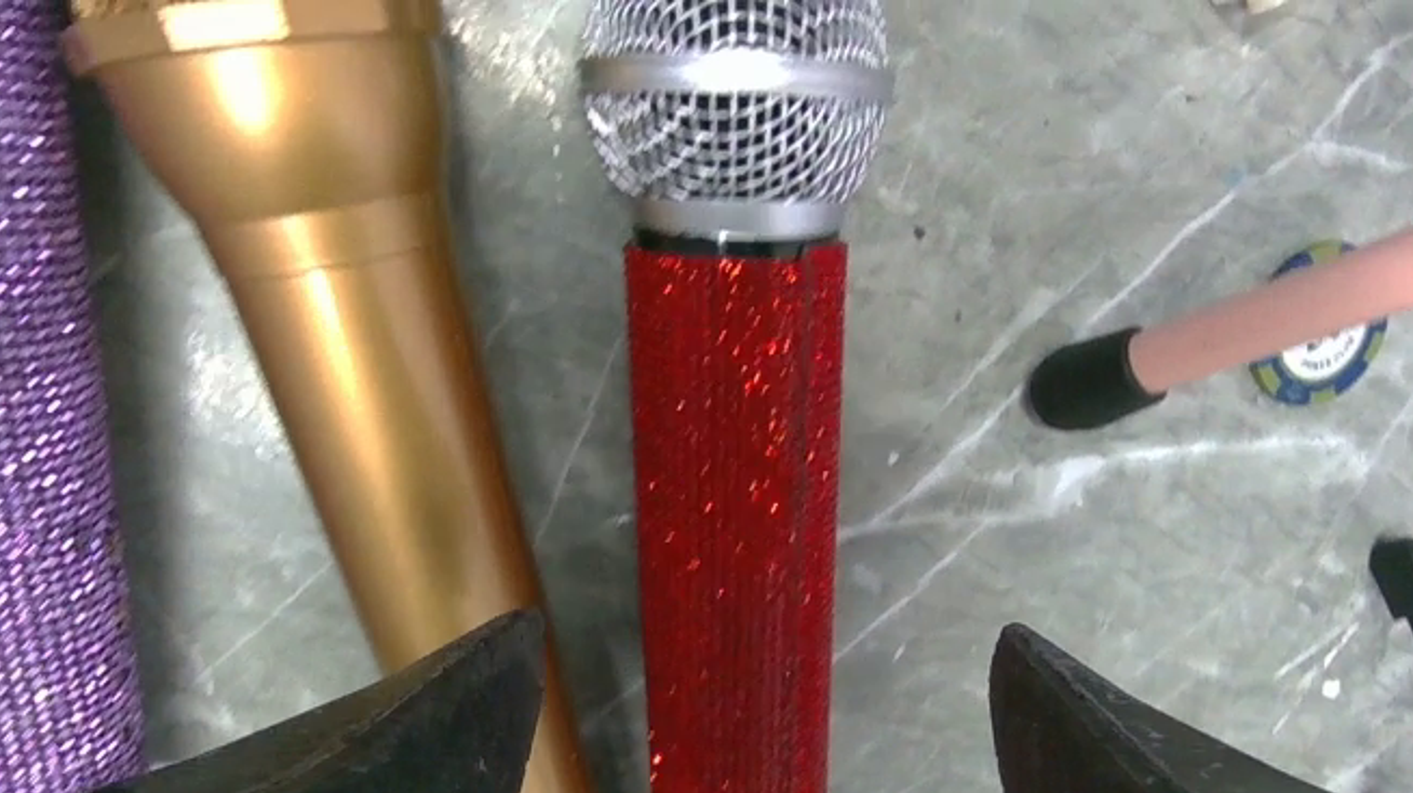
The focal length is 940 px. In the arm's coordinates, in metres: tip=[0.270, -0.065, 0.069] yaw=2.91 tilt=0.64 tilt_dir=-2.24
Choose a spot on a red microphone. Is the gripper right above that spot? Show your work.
Red microphone: pixel (733, 651)
Where the gripper would land: (735, 587)
Offset right in the picture ≈ 0.000 m
Offset up in the picture ≈ -0.013 m
Picture right, in the arm's axes = (cos(yaw), sin(yaw)) = (cos(2.91), sin(2.91)) = (-0.973, 0.230)
Picture up, in the arm's axes = (-sin(yaw), cos(yaw)) = (-0.230, -0.973)
Move = offset right * picture right + offset up * picture up = 0.000 * (-0.973, 0.230) + (-0.013) * (-0.230, -0.973) = (0.003, 0.013) m
Goal = tip + move = (0.270, -0.065) + (0.003, 0.013) = (0.273, -0.052) m
Distance to move = sqrt(0.003^2 + 0.013^2) = 0.013 m
Lined up (within 0.02 m)? 0.013 < 0.02, so yes
